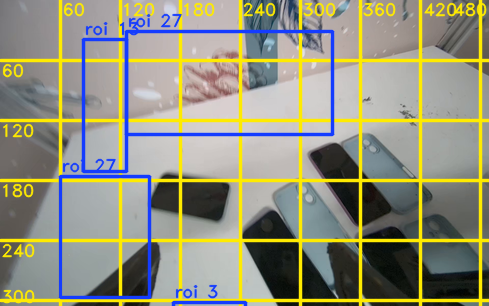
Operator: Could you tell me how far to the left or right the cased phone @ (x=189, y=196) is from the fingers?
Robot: 103 mm left
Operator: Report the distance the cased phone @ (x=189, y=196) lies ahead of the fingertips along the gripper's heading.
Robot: 191 mm
